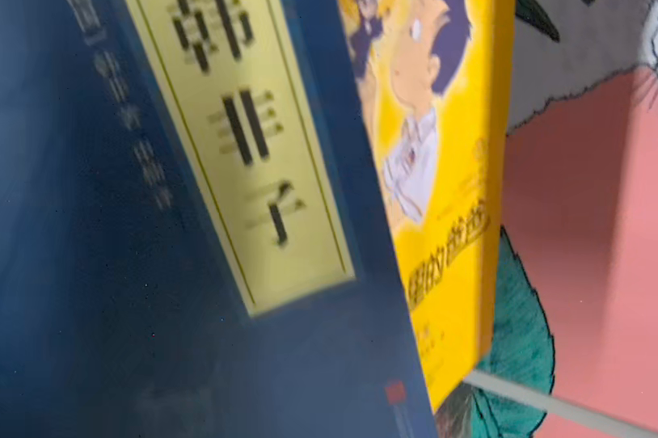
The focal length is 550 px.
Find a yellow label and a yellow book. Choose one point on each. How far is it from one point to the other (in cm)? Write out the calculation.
Yellow label: at (229, 105), depth ≈ 12.2 cm
Yellow book: at (422, 93), depth ≈ 19.5 cm
Offset in the image plane ≈ 7.0 cm
Depth offset = 19.5 - 12.2 = 7.3 cm
Distance = sqrt(offset in the image plane^2 + depth offset^2) = sqrt(7.0^2 + 7.3^2) = 10.1 cm
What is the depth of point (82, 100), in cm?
11.7
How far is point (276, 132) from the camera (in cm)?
12.5
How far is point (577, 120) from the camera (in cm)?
39.9
